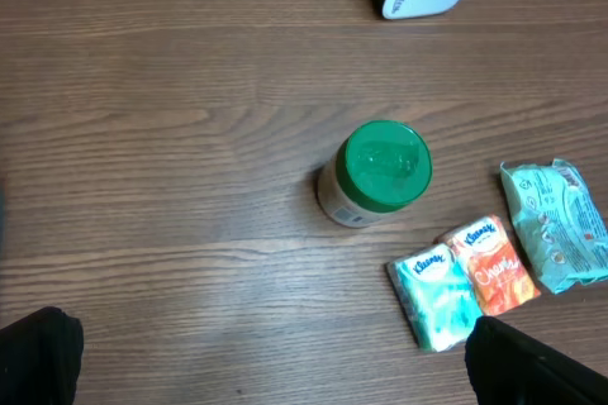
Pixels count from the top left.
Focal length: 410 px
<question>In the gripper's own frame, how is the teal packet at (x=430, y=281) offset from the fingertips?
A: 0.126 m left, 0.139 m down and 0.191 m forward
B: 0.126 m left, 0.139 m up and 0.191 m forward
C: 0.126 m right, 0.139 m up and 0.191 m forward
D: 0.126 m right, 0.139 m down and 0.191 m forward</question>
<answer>D: 0.126 m right, 0.139 m down and 0.191 m forward</answer>
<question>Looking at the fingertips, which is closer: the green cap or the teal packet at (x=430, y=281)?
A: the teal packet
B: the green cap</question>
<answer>B: the green cap</answer>
